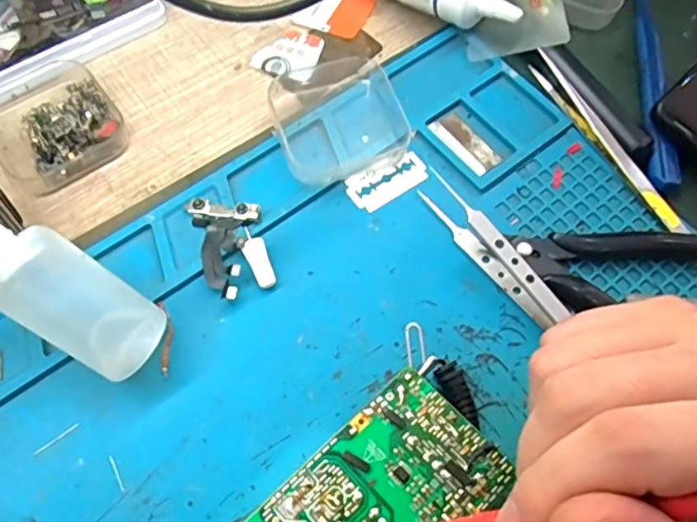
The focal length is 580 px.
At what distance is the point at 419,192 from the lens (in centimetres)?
29.5

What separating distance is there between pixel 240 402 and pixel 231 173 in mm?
114

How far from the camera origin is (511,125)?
318mm

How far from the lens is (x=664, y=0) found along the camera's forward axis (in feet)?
1.22

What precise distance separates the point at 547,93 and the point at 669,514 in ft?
0.78

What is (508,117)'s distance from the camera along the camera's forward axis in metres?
0.32

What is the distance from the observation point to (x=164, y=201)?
0.29 m

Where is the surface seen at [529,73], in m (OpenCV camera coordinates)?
(0.099, -0.103, 0.332)

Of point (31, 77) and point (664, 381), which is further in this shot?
point (31, 77)

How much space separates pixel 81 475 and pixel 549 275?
0.22 meters

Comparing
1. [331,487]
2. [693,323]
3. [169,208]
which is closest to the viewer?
[693,323]

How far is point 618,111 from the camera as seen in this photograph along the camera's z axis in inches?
12.42

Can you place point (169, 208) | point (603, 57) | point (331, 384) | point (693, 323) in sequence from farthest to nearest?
point (603, 57), point (169, 208), point (331, 384), point (693, 323)

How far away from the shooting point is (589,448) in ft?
0.49

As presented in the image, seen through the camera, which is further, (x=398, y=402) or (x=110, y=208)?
(x=110, y=208)

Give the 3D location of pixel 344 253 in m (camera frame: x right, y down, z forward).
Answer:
(-0.002, -0.003, 0.280)

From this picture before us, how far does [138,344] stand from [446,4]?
23.7 cm

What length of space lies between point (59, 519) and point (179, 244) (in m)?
0.12

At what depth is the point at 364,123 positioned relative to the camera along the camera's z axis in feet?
1.01

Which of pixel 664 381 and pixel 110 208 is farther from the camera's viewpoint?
pixel 110 208

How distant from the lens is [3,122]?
30.0 cm

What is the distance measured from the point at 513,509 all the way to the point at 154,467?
0.14 m

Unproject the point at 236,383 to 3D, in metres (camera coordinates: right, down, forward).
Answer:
(-0.049, 0.053, 0.249)
